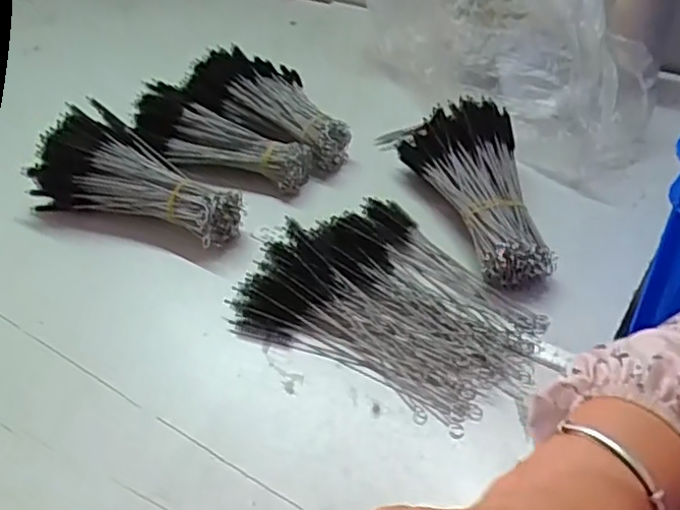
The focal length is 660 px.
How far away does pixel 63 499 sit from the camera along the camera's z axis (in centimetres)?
42.3

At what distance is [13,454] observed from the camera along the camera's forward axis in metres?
0.449

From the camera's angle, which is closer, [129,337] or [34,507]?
[34,507]

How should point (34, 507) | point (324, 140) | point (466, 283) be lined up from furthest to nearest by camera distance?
point (324, 140)
point (466, 283)
point (34, 507)

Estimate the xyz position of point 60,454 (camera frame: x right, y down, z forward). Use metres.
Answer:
(-0.189, 0.135, 0.449)

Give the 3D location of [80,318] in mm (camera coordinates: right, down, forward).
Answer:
(-213, 52, 547)

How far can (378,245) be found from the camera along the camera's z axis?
1.874ft

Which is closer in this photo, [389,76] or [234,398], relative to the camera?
[234,398]

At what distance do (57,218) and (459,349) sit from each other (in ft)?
1.335

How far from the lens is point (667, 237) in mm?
459

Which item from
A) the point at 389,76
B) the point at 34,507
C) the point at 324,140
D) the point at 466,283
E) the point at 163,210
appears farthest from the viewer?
the point at 389,76

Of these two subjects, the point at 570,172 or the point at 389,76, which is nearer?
the point at 570,172

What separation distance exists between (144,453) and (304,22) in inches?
27.50

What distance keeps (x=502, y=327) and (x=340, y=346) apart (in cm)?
12.7

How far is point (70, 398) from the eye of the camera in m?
0.484

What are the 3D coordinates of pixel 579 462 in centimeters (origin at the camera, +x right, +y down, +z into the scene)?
(9.6, 8.3, 26.5)

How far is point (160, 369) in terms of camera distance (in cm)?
50.1

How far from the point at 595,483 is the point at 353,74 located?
725 millimetres

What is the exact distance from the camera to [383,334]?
508 millimetres

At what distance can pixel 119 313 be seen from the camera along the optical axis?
0.547 meters

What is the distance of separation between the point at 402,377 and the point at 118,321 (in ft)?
0.768

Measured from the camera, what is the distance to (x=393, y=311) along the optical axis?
0.523m

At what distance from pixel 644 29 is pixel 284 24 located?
19.84 inches
